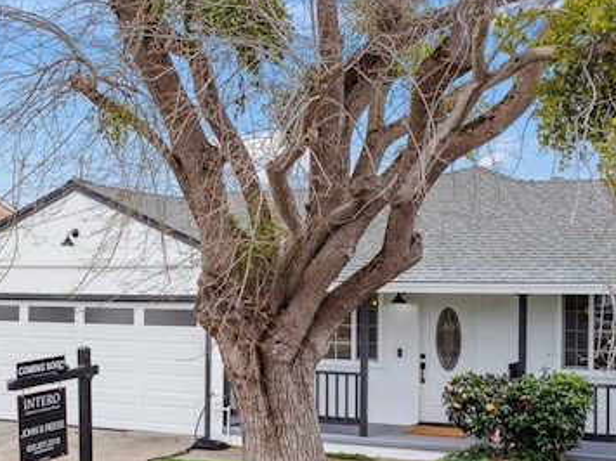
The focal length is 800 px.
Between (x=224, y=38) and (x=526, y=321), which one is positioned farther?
(x=526, y=321)

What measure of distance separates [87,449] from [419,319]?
6.37 m

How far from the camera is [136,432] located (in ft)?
41.8

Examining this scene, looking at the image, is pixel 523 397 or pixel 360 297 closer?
pixel 360 297

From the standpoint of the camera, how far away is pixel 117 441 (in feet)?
39.6

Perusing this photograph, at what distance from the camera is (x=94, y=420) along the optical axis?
1317 centimetres

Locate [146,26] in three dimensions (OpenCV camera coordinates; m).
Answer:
(-1.05, -1.33, 5.32)

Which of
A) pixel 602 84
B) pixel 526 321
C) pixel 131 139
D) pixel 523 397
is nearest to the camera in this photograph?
pixel 602 84

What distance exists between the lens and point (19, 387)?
6.75 meters

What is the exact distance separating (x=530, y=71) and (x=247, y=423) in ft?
10.5

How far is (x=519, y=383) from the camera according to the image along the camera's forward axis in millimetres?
9340

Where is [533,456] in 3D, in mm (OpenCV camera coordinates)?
(2671, 2680, 9274)

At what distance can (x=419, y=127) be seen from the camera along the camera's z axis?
18.2 feet

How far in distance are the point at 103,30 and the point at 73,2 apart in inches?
10.9

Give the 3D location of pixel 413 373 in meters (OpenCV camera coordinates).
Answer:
(1.63, 2.20, 12.16)

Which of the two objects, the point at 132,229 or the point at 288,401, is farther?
the point at 132,229

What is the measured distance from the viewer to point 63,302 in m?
13.5

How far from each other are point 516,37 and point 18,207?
342 centimetres

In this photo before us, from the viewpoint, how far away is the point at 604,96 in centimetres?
456

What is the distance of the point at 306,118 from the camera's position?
17.1 feet

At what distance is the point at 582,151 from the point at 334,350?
331 inches

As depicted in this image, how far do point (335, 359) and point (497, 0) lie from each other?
819cm

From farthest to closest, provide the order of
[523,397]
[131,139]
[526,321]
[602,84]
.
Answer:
[526,321], [523,397], [131,139], [602,84]
